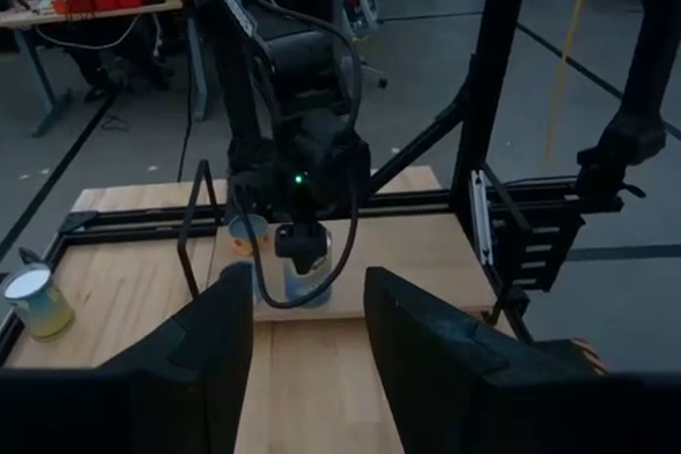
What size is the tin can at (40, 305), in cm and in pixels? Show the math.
Real span ~ 11.2 cm
Endpoints: (19, 271), (59, 335)
Apparent span = sqrt((59 - 19)**2 + (335 - 271)**2) = 75 px
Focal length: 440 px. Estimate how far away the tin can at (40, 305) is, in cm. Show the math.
Depth = focal length * real span / apparent span = 440 * 11.2 / 75 = 65.7 cm
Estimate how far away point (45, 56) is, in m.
4.365
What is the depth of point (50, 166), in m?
2.802
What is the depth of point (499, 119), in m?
2.806
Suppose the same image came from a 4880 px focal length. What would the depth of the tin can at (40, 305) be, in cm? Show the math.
Depth = focal length * real span / apparent span = 4880 * 11.2 / 75 = 728.7 cm
